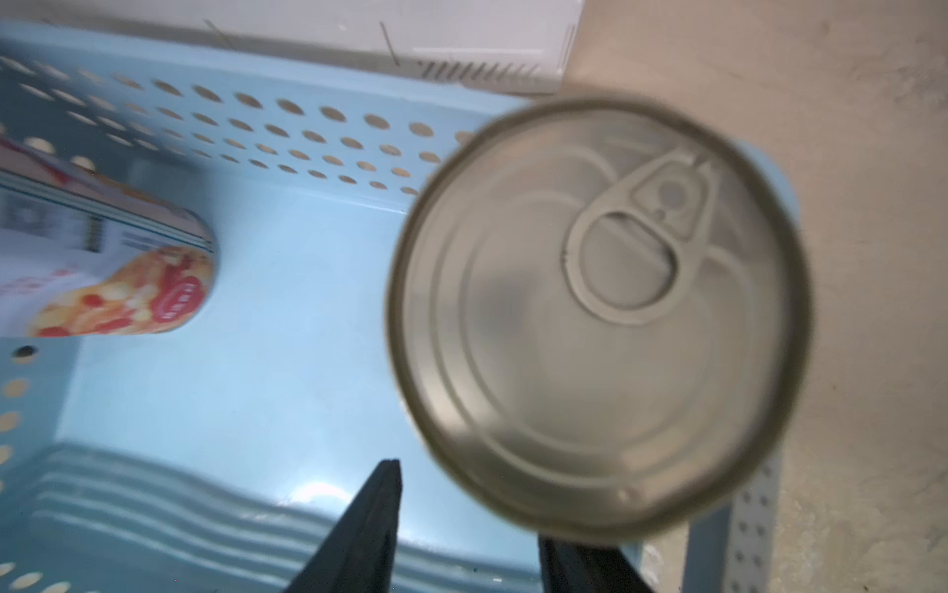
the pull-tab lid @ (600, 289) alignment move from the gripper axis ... right 0.024 metres, then up 0.061 metres
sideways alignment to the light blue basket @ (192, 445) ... left 0.143 metres
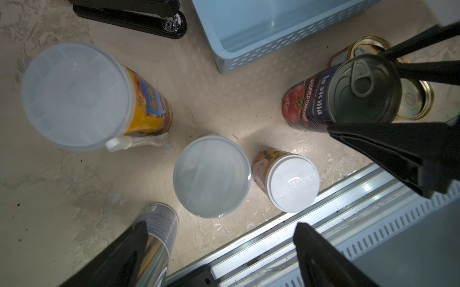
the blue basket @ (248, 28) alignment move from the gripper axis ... right 0.038 metres, then up 0.119 metres
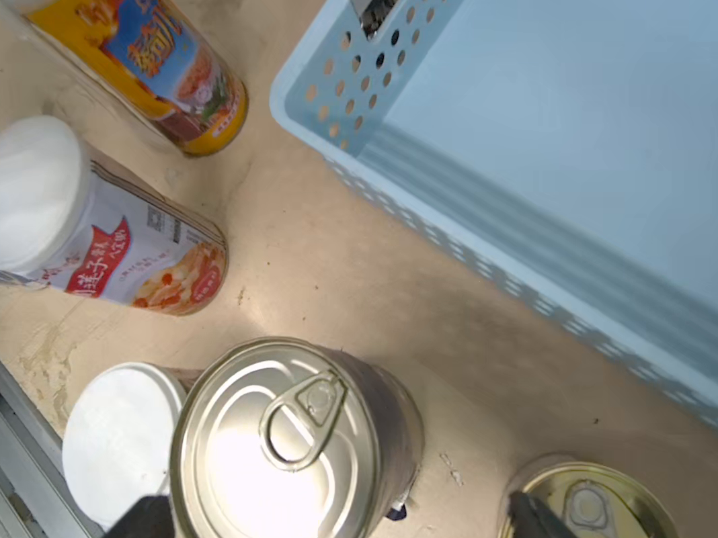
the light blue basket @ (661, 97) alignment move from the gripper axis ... right 0.170 metres, then up 0.056 metres
